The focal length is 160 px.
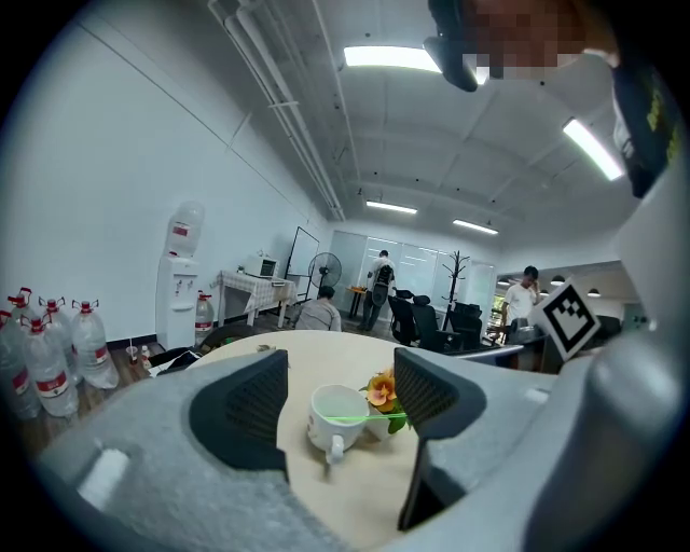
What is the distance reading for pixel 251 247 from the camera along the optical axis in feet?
6.985

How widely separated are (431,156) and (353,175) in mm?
1929

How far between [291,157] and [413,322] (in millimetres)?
3355

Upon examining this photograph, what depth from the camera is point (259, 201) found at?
6.701 feet

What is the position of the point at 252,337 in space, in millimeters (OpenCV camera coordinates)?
(-316, 223, 493)

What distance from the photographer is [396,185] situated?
3631 millimetres

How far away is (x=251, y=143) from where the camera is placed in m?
1.567

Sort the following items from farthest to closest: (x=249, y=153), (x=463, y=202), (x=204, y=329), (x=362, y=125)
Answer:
(x=463, y=202)
(x=362, y=125)
(x=249, y=153)
(x=204, y=329)

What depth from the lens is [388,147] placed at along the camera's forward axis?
8.970 ft

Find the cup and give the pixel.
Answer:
(336, 417)

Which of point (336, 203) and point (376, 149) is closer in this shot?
point (376, 149)

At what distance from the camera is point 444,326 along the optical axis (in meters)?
2.028

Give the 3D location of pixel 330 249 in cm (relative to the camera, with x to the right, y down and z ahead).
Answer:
(-45.6, -72.3, 497.2)

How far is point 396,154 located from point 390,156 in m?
0.138

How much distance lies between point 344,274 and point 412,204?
9.660ft

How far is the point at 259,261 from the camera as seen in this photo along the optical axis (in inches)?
74.38

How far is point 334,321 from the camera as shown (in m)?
1.759

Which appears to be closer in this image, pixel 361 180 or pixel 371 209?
pixel 361 180
